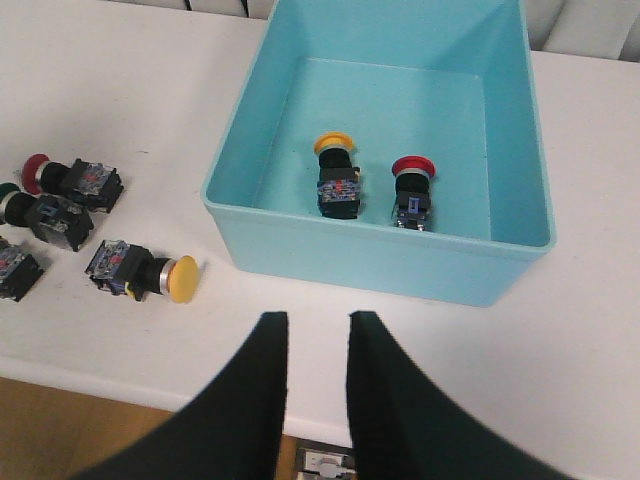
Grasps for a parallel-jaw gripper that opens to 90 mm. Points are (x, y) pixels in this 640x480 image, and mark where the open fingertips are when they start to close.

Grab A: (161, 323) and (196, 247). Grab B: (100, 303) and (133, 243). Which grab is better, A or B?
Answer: B

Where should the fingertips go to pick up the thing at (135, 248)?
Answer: [[131, 313], [160, 251]]

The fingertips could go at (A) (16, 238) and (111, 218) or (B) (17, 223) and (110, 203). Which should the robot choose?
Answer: A

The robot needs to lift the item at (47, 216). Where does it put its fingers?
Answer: [[38, 258], [90, 201]]

